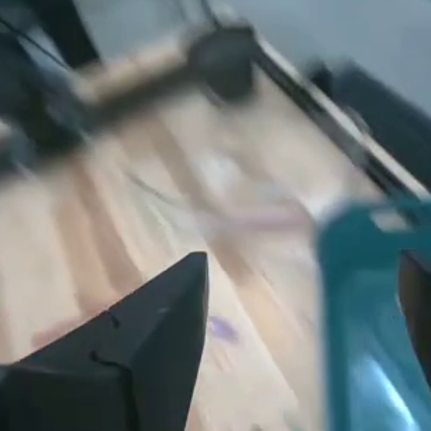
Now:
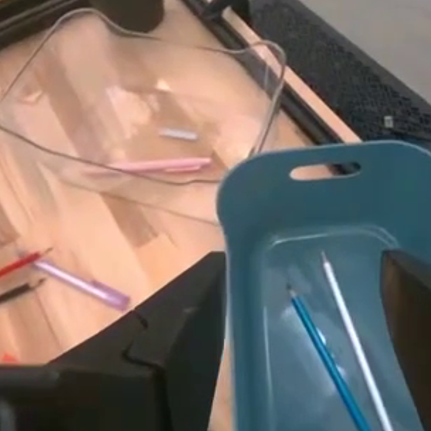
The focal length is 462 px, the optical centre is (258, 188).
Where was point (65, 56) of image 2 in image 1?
[175, 127]
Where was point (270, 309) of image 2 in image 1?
[355, 342]
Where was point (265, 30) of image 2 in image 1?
[339, 101]
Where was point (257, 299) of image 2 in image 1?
[344, 333]
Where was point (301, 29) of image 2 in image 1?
[372, 99]
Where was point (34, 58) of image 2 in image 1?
[151, 129]
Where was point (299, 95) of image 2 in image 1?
[377, 158]
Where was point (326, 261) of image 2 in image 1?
hidden
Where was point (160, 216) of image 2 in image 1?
[257, 258]
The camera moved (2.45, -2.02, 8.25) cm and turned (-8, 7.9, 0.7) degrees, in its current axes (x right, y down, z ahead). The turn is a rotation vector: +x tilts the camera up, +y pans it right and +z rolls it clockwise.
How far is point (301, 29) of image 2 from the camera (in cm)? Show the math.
In image 1: (372, 99)
Lens distortion: small
With the camera's turn undone = (372, 99) rotated by (8, -7.9, -0.7) degrees = (308, 32)
Disparity in x = 308 - 301 = 7 px, too small to triangulate
Depth by eye ≈ 100.7 cm
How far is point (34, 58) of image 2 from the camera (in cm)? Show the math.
In image 1: (151, 129)
Lens distortion: small
With the camera's turn undone = (151, 129) rotated by (8, -7.9, -0.7) degrees = (76, 59)
Disparity in x = 76 - 34 = 42 px
Pixels from centre = 76 - 258 = -182 px
Depth = (focal length · move right - pixels from centre · move ahead) / disparity = (462 · 2.45 - (-182) · 8.25) / 42 = (1131.9 - (-1501.5)) / 42 = 2633.4 / 42 = 62.7 cm
